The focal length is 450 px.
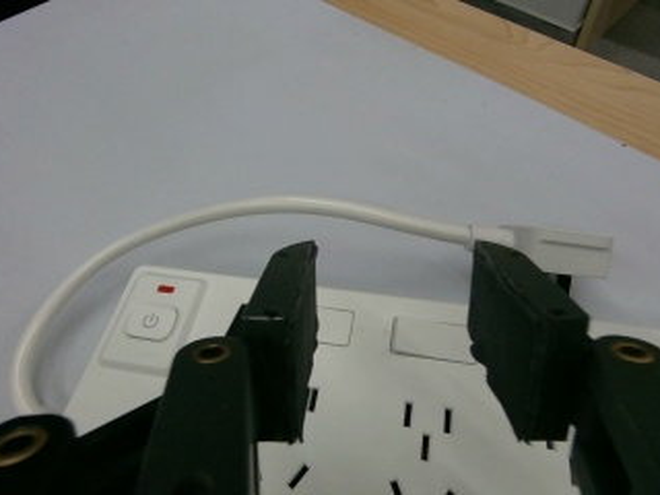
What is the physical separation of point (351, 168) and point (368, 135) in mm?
26

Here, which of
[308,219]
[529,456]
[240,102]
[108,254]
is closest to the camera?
[529,456]

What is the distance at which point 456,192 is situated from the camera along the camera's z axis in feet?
0.726

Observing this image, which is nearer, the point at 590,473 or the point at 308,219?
the point at 590,473

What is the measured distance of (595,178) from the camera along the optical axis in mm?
218

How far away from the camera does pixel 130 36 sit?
0.331 metres

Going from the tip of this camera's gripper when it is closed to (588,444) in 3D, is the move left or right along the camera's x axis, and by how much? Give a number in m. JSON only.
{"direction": "right", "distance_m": 0.025}

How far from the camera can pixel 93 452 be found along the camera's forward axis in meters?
0.063

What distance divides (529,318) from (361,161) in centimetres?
17.8

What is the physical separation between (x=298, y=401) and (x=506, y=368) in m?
0.038

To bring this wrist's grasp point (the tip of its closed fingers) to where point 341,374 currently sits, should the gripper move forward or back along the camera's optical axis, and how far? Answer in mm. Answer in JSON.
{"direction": "forward", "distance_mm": 40}

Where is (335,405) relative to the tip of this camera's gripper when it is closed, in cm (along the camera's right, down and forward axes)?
(-1.4, 4.3, 3.4)

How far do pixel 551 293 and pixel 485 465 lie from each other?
0.081 m

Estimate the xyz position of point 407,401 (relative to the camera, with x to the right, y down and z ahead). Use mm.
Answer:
(25, 50, 144)

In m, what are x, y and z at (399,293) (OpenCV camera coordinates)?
(0.030, 0.020, 0.193)

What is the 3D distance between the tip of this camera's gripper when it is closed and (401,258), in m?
0.093

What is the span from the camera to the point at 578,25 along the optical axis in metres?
1.189

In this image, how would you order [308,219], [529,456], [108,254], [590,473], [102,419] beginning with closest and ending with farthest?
[590,473] < [529,456] < [102,419] < [108,254] < [308,219]

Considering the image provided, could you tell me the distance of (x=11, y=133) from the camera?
0.281 m

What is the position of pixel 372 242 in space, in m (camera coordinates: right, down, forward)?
(0.020, -0.002, 0.210)

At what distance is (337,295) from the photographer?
0.168m

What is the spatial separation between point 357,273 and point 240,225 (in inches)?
2.54

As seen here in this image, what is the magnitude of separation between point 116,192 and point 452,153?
0.180 metres

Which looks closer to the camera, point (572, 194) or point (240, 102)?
point (572, 194)

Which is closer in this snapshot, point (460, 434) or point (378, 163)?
point (460, 434)

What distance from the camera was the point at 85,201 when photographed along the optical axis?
0.243 m

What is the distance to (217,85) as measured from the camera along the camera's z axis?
0.289m
